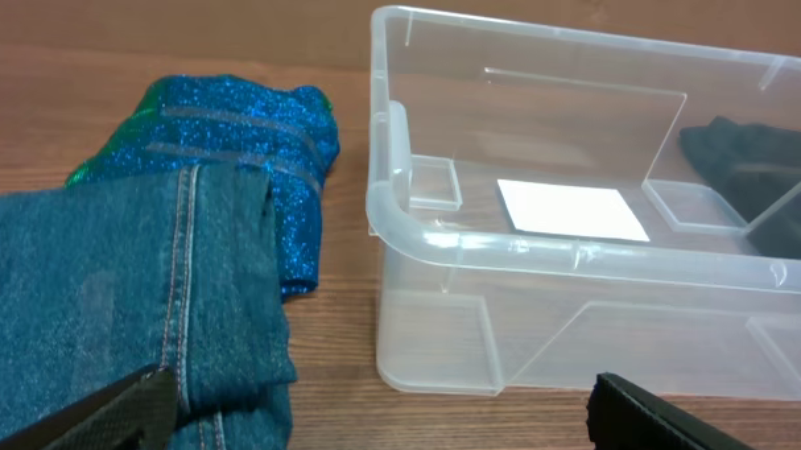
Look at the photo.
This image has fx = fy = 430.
**Question:** offset fingertips→the container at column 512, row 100, gripper frame, all three axes
A. right by 12 cm; up by 1 cm; forward by 33 cm
B. left by 12 cm; up by 1 cm; forward by 33 cm
**Answer:** A

